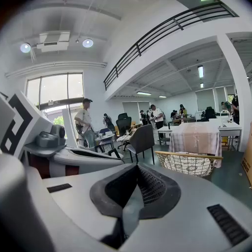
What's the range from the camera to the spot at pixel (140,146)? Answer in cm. 105.2 cm.
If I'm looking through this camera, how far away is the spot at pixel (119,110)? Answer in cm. 479.2 cm.
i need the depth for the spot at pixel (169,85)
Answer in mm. 3566 mm.
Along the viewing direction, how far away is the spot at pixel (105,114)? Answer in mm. 3756 mm.
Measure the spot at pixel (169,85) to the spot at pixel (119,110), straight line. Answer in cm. 342.9 cm.
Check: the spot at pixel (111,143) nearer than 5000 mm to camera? Yes.
